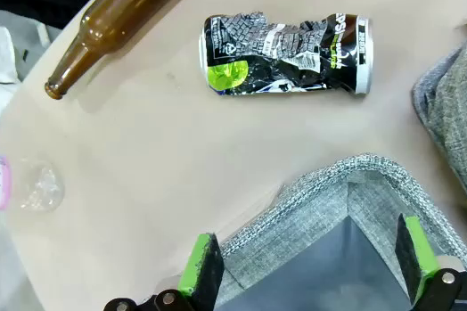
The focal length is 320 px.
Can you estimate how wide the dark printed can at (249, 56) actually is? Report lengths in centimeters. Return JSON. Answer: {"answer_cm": 5.0}
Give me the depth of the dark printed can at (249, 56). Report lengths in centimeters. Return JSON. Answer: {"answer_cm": 23.2}
